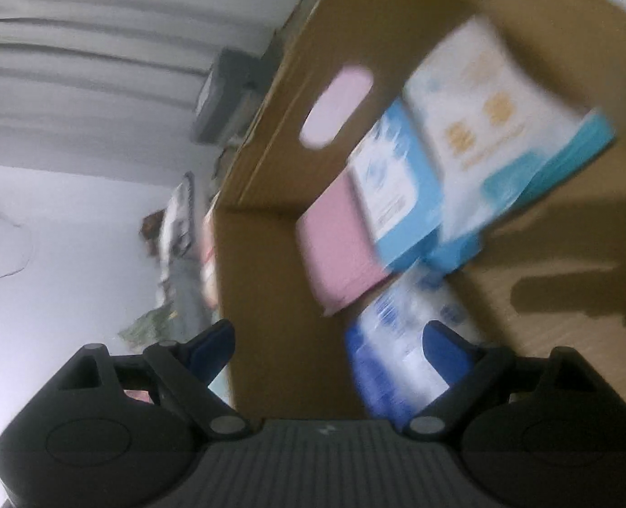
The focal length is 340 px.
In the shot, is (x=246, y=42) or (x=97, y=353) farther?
(x=246, y=42)

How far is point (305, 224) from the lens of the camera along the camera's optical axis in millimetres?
313

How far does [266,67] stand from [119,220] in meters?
1.974

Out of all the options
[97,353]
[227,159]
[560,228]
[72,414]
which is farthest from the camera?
[227,159]

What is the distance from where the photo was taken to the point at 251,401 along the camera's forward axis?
235 mm

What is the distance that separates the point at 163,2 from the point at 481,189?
7.490ft

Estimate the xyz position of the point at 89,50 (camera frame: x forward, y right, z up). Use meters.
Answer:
(1.617, -1.556, 1.376)

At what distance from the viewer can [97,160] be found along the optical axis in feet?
7.643

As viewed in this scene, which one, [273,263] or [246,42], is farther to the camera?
[246,42]

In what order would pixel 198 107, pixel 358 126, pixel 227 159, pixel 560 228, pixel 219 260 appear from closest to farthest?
pixel 560 228
pixel 358 126
pixel 219 260
pixel 198 107
pixel 227 159

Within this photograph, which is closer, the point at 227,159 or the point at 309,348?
the point at 309,348

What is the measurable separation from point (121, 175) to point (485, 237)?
2.855 metres

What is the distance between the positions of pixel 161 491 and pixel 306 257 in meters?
0.276

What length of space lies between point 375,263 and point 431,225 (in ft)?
0.192

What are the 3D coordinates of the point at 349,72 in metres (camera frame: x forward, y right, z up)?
(0.205, 0.023, 0.123)

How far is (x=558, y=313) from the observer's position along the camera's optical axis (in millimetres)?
136

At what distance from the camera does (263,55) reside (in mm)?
1871

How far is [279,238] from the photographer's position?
326mm

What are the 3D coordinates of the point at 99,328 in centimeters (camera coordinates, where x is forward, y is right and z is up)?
(225.3, -169.5, -59.3)

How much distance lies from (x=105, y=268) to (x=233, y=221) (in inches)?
110.31

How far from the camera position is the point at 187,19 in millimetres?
1672

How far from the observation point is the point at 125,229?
279.1 cm

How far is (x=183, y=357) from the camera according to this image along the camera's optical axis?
8.8 centimetres
